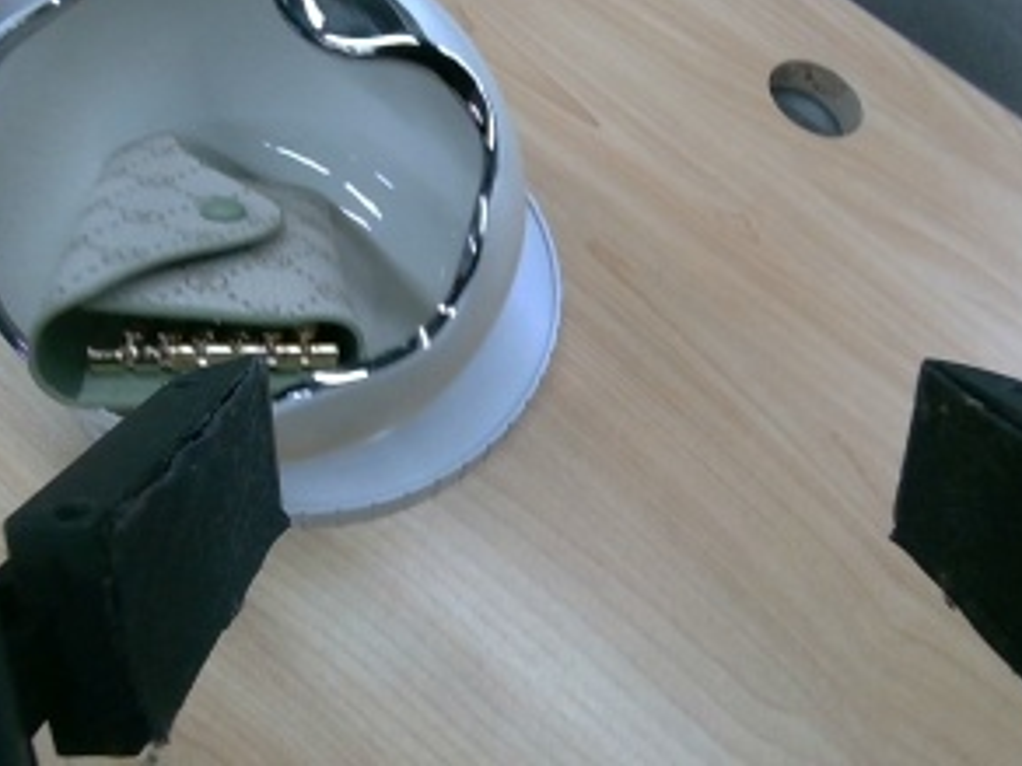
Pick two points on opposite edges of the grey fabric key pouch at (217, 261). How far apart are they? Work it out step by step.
Real size: about 6.5 cm
Opposite edges: (52, 285), (333, 245)
Size in the image = sqrt((333 - 52)^2 + (285 - 245)^2) = 284 px
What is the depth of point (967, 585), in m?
0.084
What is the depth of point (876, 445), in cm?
28.6
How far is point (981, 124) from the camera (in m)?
0.387
